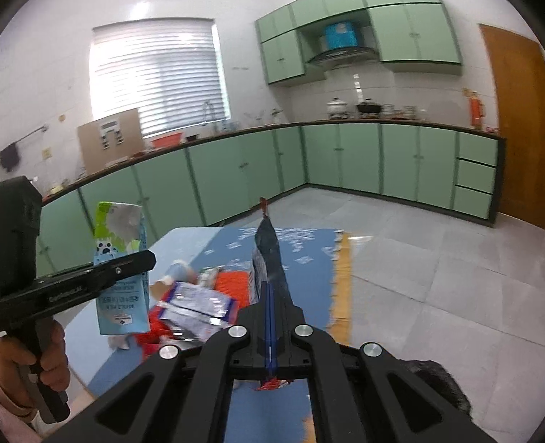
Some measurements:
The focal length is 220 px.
> In this photo, does point (165, 155) lie less than 0.6 metres from the point the shot was taken from?
No.
> Pick the farther one: point (182, 172) or point (347, 197).
Point (347, 197).
> Need the closer of the spot seen at (304, 251) and point (213, 168) to the camera.
The spot seen at (304, 251).
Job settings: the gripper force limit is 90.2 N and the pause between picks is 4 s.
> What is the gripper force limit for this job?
The gripper force limit is 90.2 N.
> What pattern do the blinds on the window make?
The blinds make a pattern of horizontal stripes.
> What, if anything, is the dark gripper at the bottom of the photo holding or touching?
It appears to be holding a dark, thin, upright item between its jaws.
> Which of point (118, 185) and the spot seen at (200, 305) is at the front, depth-wise?
The spot seen at (200, 305).
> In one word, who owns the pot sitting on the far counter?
Unknown
